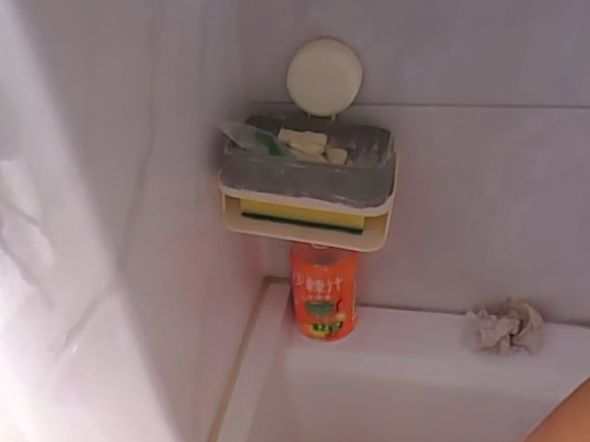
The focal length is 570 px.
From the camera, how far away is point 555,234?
0.50 meters

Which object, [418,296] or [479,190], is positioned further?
[418,296]

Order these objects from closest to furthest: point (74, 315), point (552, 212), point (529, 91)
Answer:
point (74, 315) < point (529, 91) < point (552, 212)

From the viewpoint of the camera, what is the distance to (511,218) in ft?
1.64

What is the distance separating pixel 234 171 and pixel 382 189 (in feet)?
0.34

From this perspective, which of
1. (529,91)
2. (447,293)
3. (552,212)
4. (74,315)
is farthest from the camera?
(447,293)

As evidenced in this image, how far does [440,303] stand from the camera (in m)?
0.56

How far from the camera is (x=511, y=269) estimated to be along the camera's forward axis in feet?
1.72

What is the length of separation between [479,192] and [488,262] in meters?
0.07

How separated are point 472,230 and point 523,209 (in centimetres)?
4.6

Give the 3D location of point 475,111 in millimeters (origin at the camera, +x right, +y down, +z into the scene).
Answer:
(136, -82, 435)

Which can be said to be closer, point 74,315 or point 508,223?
point 74,315

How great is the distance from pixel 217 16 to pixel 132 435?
31.2 cm

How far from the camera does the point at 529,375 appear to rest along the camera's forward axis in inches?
20.00

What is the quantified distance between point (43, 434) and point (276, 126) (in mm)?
300

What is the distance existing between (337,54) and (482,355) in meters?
0.30

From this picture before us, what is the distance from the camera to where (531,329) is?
51.3cm

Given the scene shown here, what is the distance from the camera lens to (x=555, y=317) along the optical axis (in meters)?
0.54

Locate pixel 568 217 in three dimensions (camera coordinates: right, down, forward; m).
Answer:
(0.230, -0.002, 0.486)

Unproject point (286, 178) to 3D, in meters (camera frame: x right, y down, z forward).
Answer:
(-0.006, -0.029, 0.392)

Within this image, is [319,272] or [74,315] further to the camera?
[319,272]

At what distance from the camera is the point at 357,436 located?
60.7cm

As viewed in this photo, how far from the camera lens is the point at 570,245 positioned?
1.637 ft
